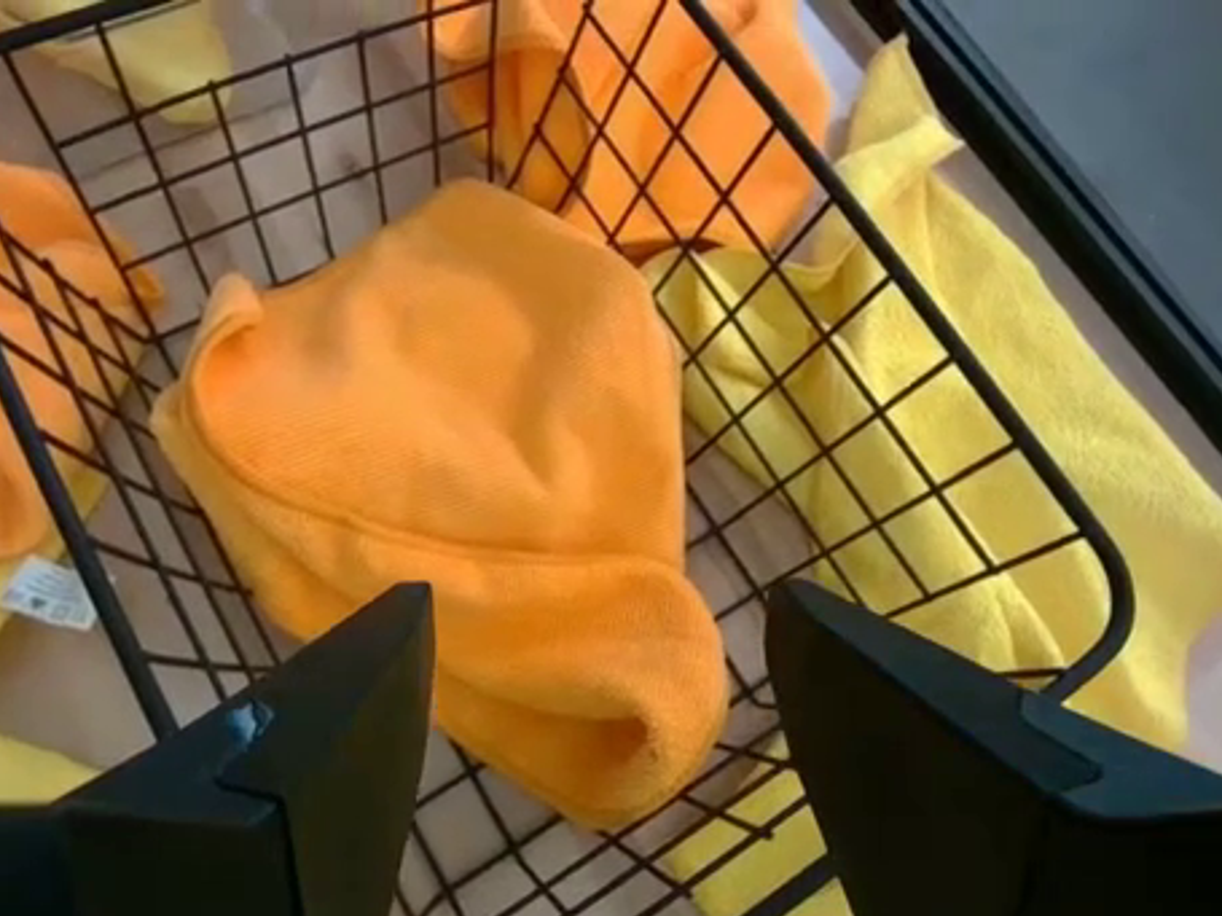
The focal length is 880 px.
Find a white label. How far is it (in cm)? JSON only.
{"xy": [47, 594], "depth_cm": 28.2}
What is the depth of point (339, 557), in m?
0.275
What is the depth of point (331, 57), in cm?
38.9
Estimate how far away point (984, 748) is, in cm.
6.6
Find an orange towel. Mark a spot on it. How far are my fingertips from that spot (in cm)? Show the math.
Where the fingertips would meet: pixel (624, 625), depth ≈ 10.9 cm
Orange towel: pixel (417, 420), depth ≈ 28.8 cm
Forward = object depth - fingertip depth = 28.8 - 10.9 = 17.9 cm
Right of the fingertips ≈ -5.0 cm
Down from the fingertips ≈ -3.7 cm
Distance = √(forward² + right² + down²) = √(17.9² + (-5.0)² + (-3.7)²) = 18.9 cm
